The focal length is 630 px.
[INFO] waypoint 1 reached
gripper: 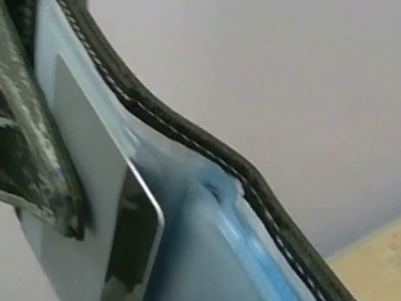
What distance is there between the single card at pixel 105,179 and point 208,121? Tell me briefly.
approx 61 centimetres
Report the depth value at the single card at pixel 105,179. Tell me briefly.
About 14 centimetres from the camera.
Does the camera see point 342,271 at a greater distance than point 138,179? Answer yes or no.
Yes
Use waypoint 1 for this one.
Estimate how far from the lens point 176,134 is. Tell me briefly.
Looks like 13 centimetres.
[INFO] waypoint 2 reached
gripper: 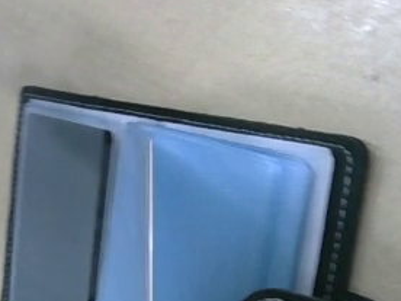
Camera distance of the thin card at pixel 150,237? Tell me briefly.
Somewhere near 21 centimetres.
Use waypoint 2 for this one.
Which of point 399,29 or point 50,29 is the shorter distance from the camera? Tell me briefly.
Point 399,29, it seems.
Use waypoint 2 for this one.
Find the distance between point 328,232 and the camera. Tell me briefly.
Roughly 17 centimetres from the viewpoint.
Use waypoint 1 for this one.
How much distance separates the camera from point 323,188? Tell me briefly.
83 centimetres or so.
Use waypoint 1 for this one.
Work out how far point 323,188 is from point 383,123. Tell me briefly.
Around 11 centimetres, point to point.
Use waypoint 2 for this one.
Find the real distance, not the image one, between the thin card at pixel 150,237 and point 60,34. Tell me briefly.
My estimate is 10 centimetres.
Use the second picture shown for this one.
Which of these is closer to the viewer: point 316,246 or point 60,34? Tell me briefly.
Point 316,246 is nearer.
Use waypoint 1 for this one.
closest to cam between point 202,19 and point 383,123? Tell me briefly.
Point 202,19 is closer.
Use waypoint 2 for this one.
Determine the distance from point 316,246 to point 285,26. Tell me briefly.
Around 6 centimetres.
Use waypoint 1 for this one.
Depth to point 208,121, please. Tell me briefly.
I'd estimate 75 centimetres.
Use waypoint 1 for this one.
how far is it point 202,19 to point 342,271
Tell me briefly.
About 34 centimetres.
